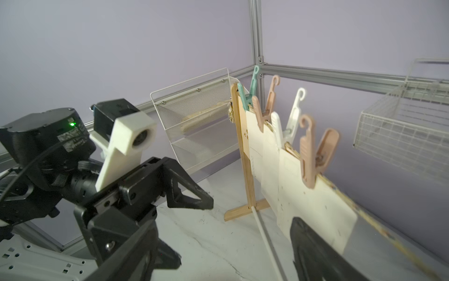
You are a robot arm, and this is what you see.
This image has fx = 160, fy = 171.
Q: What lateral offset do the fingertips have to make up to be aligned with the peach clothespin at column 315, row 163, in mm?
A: right by 89 millimeters
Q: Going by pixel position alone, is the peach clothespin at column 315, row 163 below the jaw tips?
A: no
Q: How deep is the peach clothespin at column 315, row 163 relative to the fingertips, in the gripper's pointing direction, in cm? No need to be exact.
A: ~6 centimeters
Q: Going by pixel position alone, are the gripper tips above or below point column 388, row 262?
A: above
